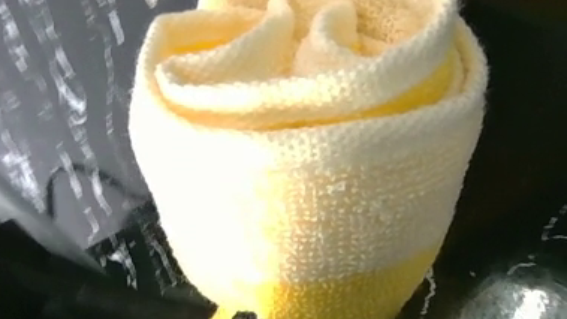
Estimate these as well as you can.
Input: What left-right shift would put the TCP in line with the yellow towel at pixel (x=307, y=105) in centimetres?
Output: My estimate is 0.4 cm left.
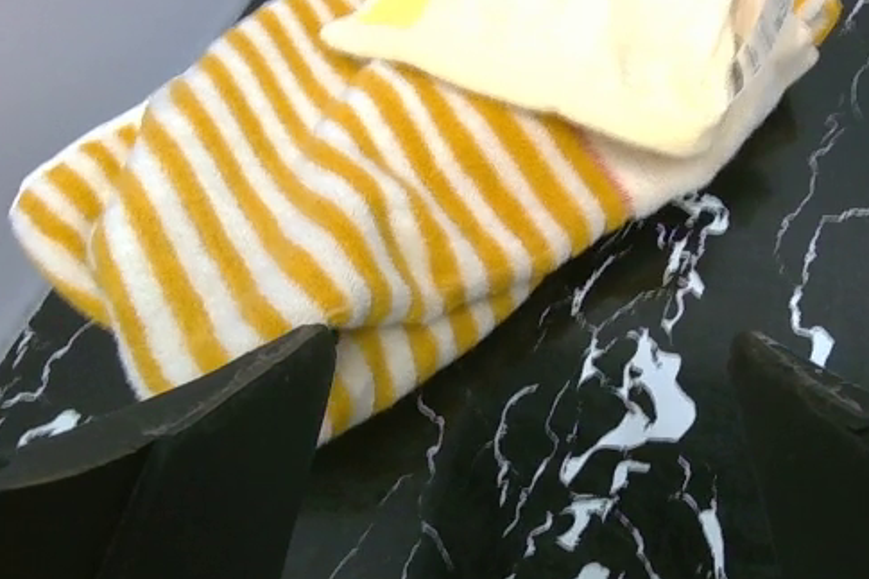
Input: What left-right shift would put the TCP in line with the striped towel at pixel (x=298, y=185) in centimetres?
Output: My estimate is 7.6 cm left.
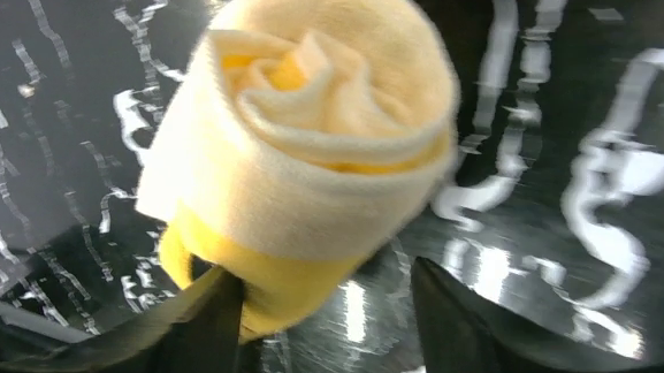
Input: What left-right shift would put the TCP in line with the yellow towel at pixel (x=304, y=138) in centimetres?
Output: My estimate is 0.5 cm left.
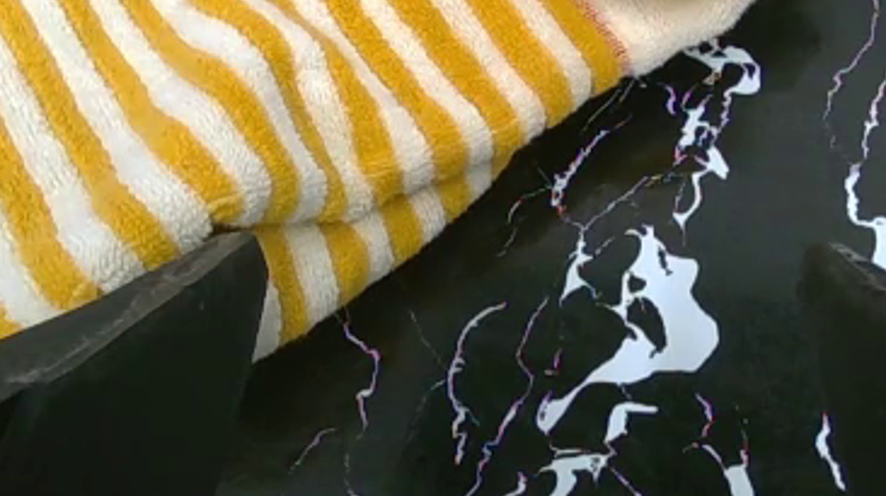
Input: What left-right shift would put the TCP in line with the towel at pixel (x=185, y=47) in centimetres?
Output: My estimate is 8.1 cm left.
